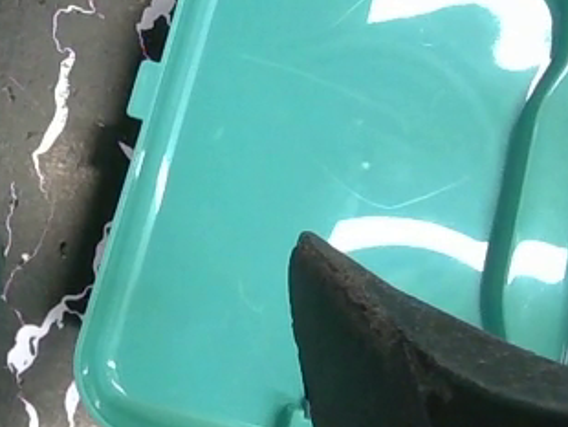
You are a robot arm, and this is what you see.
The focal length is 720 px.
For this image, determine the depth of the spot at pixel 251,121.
That's 25.1 centimetres.
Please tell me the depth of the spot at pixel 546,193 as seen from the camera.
The camera is 26.0 centimetres from the spot at pixel 546,193.
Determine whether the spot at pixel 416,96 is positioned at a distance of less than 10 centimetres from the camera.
No
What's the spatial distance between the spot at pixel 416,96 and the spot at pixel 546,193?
Around 5.3 centimetres, point to point.
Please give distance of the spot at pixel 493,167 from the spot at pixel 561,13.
That's roughly 6.1 centimetres.
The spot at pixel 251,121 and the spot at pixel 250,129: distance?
I get 0.3 centimetres.
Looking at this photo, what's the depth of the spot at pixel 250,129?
Maybe 25.1 centimetres.
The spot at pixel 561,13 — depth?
Approximately 27.1 centimetres.
